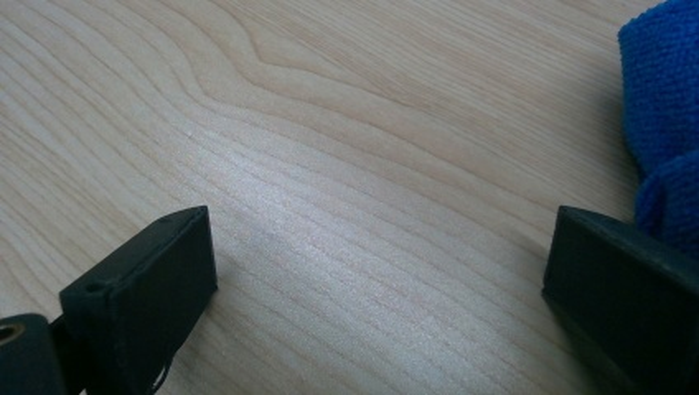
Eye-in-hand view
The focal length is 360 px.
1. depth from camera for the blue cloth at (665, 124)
Looks like 9 centimeters.
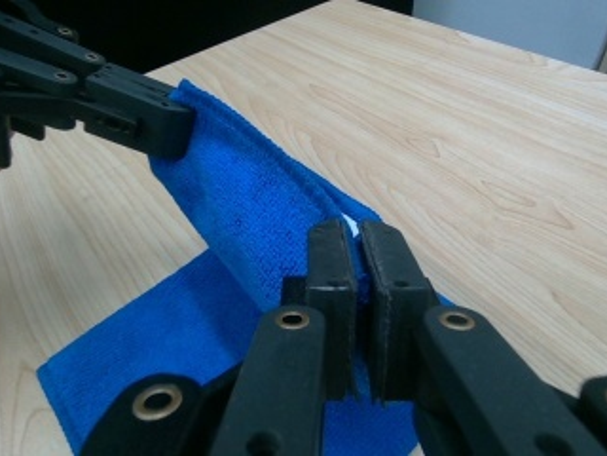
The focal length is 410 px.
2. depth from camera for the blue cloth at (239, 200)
Looks like 13 centimeters.
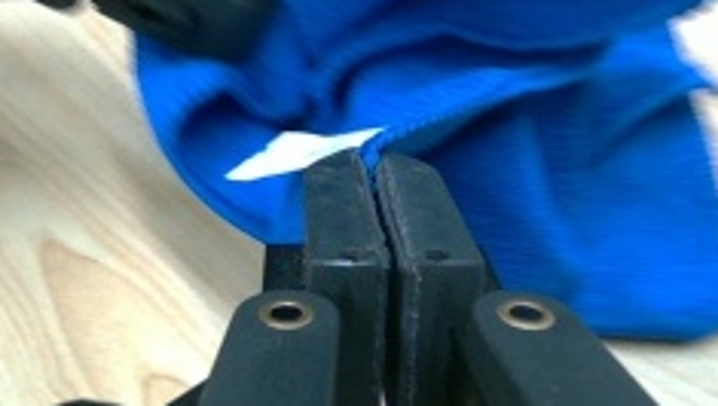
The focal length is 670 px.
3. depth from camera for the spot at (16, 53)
Looks like 24 centimeters.
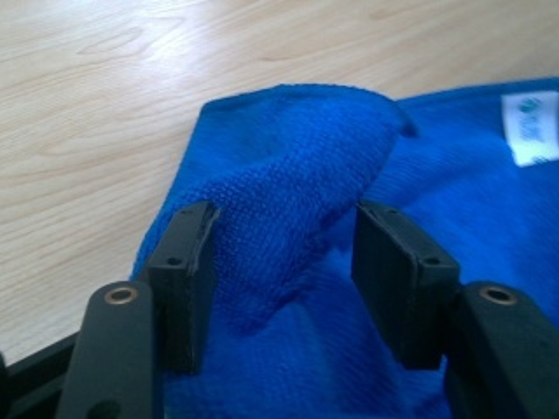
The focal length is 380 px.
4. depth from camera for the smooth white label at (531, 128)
Looks like 20 centimeters.
